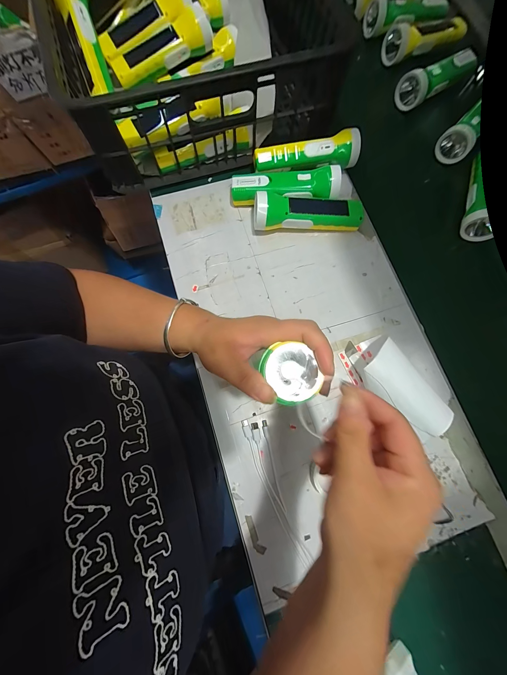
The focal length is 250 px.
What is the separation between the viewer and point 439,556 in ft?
1.023

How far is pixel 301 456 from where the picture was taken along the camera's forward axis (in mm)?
335

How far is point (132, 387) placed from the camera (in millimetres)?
217

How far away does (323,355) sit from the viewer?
0.626 ft

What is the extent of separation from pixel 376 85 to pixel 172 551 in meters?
0.876

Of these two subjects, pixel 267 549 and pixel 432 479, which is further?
pixel 267 549

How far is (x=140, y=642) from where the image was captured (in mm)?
145

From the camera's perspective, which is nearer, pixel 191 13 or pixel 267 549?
pixel 267 549

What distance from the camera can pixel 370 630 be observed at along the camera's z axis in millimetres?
135

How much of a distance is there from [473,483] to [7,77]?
1027mm

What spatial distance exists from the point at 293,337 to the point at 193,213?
327 millimetres

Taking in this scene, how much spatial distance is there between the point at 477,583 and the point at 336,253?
0.466 meters

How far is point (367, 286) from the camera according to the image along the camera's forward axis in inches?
15.44

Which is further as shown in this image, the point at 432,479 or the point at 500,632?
the point at 500,632

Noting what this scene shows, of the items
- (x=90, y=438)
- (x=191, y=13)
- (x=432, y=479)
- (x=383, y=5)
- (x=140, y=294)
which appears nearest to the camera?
(x=432, y=479)

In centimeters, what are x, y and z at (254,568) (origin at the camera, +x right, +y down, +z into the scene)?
(0.1, 27.3, 29.8)

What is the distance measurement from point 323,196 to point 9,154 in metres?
0.747

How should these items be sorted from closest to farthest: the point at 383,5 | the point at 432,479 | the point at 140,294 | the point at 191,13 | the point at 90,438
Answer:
1. the point at 432,479
2. the point at 90,438
3. the point at 140,294
4. the point at 191,13
5. the point at 383,5

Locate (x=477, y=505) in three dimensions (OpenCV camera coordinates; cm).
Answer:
(28.8, 21.7, 32.5)

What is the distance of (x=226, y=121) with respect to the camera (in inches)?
14.24

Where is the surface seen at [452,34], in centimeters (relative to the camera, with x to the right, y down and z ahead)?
(36.5, -55.6, 46.3)

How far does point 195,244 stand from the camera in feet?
1.322

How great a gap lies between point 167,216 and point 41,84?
419mm
